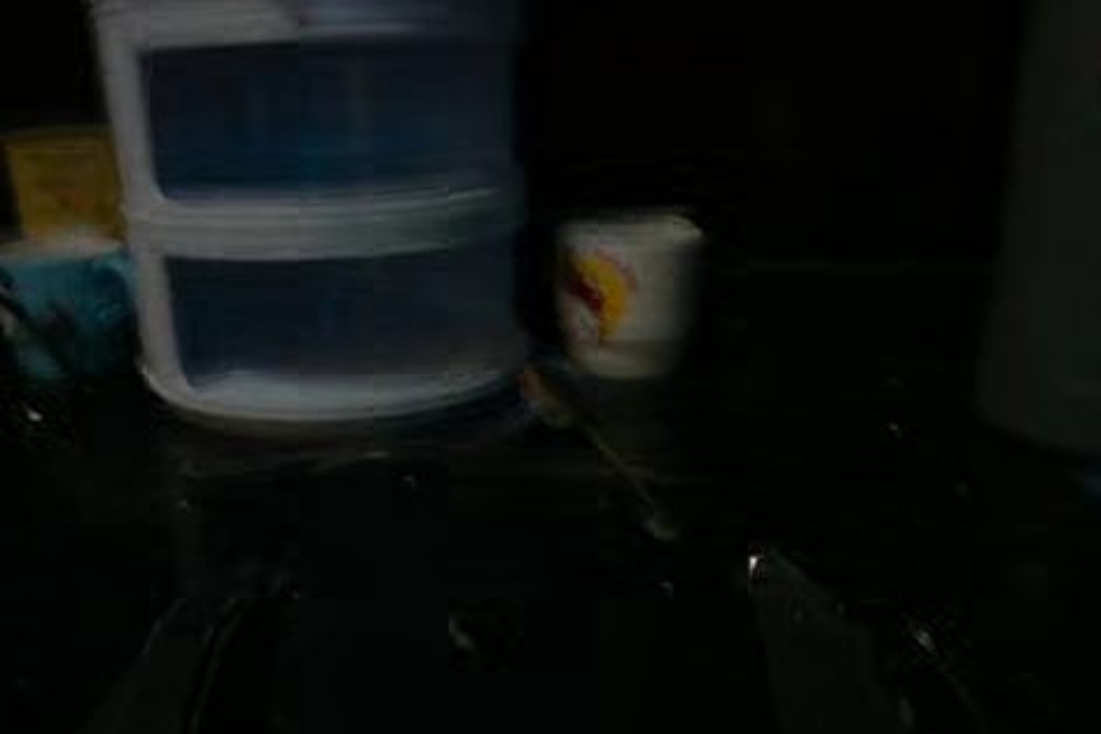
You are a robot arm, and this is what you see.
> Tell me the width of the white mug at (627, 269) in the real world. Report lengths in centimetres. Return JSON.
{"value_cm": 8.2}
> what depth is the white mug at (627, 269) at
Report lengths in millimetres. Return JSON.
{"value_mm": 560}
